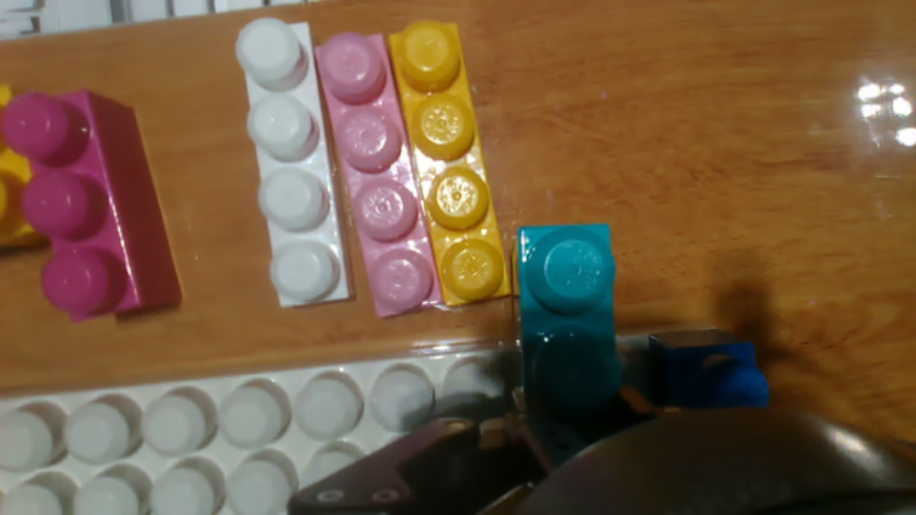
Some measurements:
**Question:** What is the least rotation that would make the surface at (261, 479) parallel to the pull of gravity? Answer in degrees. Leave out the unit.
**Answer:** 87

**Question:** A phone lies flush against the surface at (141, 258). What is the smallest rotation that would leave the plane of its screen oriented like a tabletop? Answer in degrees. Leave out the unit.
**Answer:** 88

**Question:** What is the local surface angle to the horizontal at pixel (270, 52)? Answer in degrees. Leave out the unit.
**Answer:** 4

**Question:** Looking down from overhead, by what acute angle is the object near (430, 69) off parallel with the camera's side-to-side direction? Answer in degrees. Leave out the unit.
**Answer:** 78

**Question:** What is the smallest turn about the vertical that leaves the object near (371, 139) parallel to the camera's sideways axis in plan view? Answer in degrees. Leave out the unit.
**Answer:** 77

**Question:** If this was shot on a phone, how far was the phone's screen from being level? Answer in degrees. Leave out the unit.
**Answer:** 1

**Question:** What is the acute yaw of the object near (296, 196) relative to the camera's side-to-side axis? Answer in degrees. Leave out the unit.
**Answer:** 82

